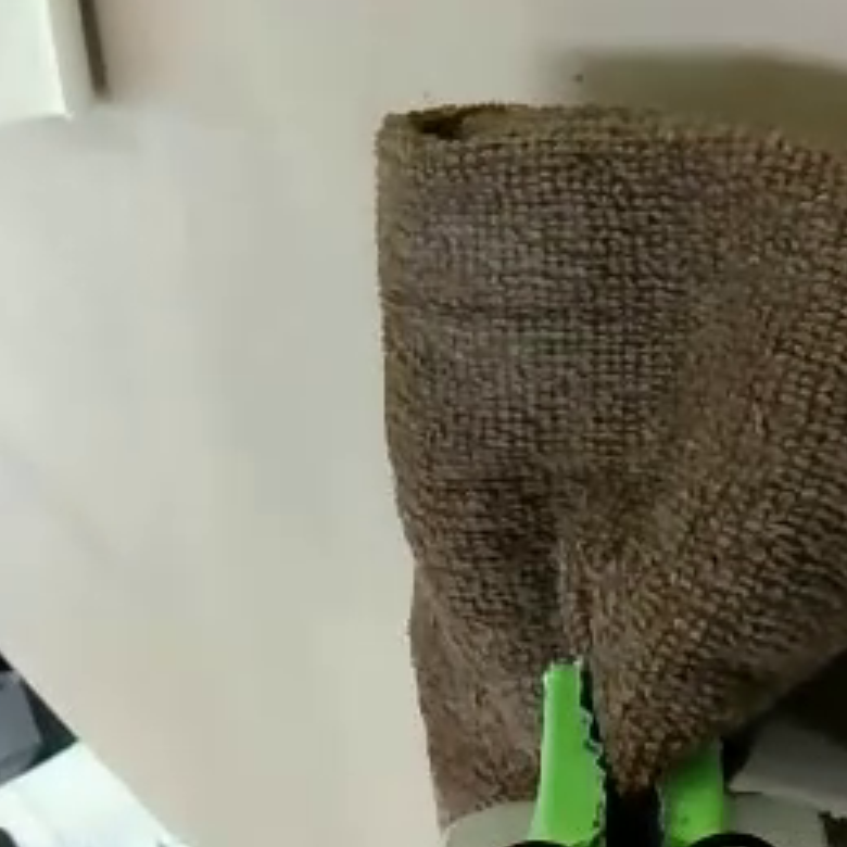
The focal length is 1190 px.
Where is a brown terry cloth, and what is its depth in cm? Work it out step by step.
Pixel: (718, 373)
Edge pixels: (717, 124), (741, 723)
Size in pixels = √((741 - 717)² + (723 - 124)²) = 599 px
Physical size ≈ 6.5 cm
Depth = focal length · physical size / size in pixels = 1190 · 6.5 / 599 = 12.9 cm
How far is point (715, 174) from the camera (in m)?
0.126
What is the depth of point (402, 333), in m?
0.157
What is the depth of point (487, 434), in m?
0.149
